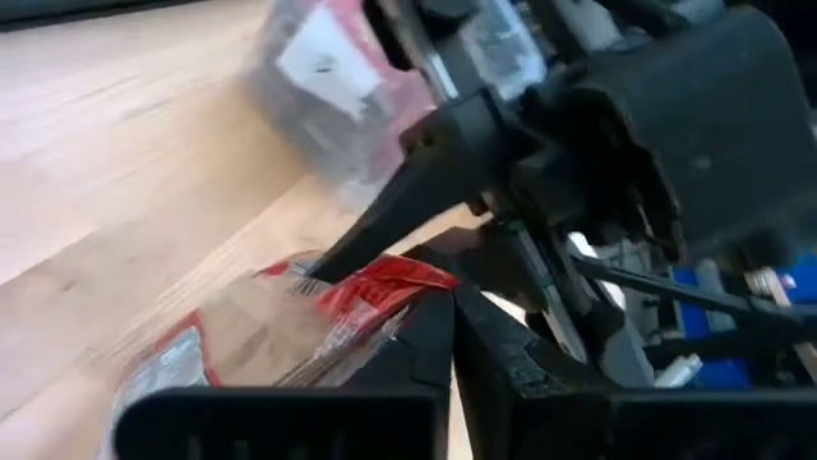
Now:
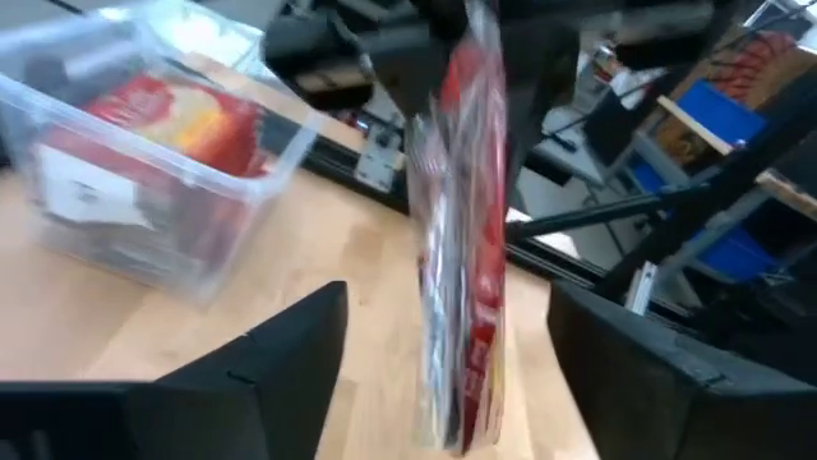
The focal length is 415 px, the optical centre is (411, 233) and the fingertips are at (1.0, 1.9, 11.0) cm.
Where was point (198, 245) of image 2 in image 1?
[384, 159]
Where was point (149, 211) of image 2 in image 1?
[373, 110]
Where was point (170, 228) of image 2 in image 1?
[372, 131]
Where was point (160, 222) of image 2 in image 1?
[370, 123]
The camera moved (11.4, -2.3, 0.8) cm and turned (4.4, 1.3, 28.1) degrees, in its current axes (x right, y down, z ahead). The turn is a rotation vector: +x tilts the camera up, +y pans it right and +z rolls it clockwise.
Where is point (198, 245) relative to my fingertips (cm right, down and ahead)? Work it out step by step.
In image 1: (384, 159)
Lens distortion: small
Without the rotation = (384, 159) rotated by (-4.4, -1.3, -28.1) degrees = (351, 214)
Parallax in x = 351 − 198 = 153 px
Pixels from centre = 351 − 411 = -60 px
Depth = (focal length × move right − pixels from centre × move ahead) / parallax = (415 × 11.4 − (-60) × 0.8) / 153 = (4731 − (-48)) / 153 = 4779 / 153 = 31.2 cm
Right of the camera ≈ -16.2 cm
Down from the camera ≈ 0.9 cm
From the fingertips = (right, down, depth) − fingertips = (-16.2, 0.9, 31.2) − (1.0, 1.9, 11.0) = (-17.2, -1.0, 20.2) cm
If I closed now, would that point be between the fingertips? no
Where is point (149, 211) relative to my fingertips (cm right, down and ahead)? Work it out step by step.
In image 1: (373, 110)
Lens distortion: small
Without the rotation = (373, 110) rotated by (-4.4, -1.3, -28.1) degrees = (319, 176)
Parallax in x = 319 − 149 = 170 px
Pixels from centre = 319 − 411 = -92 px
Depth = (focal length × move right − pixels from centre × move ahead) / parallax = (415 × 11.4 − (-92) × 0.8) / 170 = (4731 − (-73.6)) / 170 = 4804.6 / 170 = 28.3 cm
Right of the camera ≈ -18.1 cm
Down from the camera ≈ -1.5 cm
From the fingertips = (right, down, depth) − fingertips = (-18.1, -1.5, 28.3) − (1.0, 1.9, 11.0) = (-19.1, -3.4, 17.3) cm
If I closed now, would that point be between the fingertips? no
